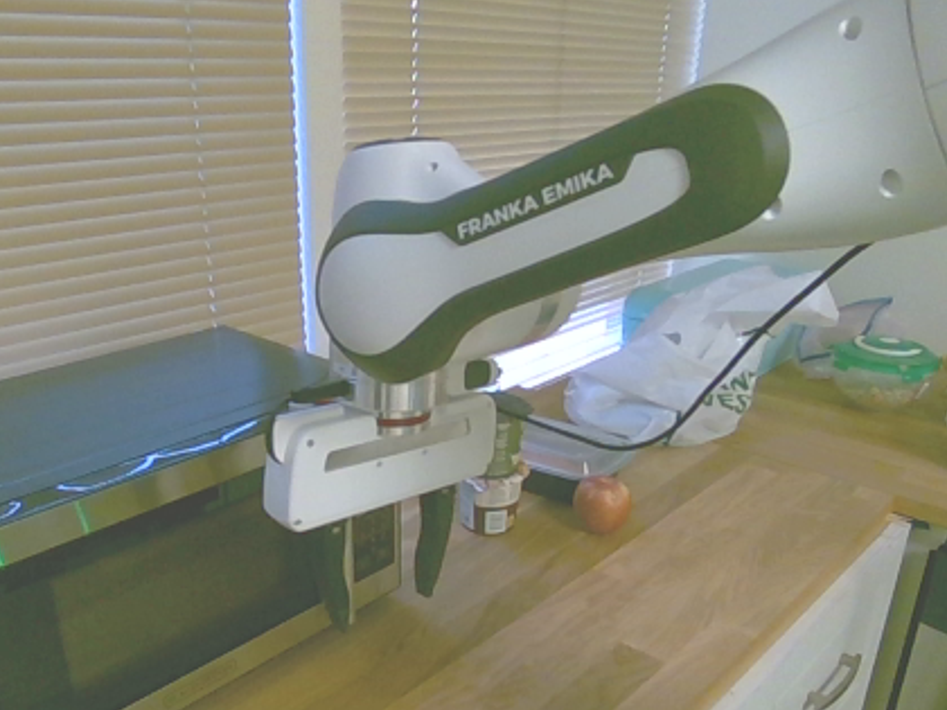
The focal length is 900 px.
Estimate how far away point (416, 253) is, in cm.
45.6
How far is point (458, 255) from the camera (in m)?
0.44
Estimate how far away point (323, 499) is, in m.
0.62
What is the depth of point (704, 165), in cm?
37.3
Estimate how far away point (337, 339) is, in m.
0.50
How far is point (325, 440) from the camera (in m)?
0.61
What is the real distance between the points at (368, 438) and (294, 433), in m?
0.06
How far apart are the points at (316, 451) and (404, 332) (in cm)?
15.9
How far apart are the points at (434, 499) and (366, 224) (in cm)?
28.3
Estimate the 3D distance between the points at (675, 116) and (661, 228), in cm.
4.6
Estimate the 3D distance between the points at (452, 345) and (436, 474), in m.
0.22
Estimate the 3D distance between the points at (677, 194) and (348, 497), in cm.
32.6
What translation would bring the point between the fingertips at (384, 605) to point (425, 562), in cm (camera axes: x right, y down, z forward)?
3.3, -3.3, 1.4
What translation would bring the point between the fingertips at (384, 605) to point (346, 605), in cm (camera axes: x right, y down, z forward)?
-2.8, -0.7, -4.4
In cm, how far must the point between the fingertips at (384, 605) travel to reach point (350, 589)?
5.5
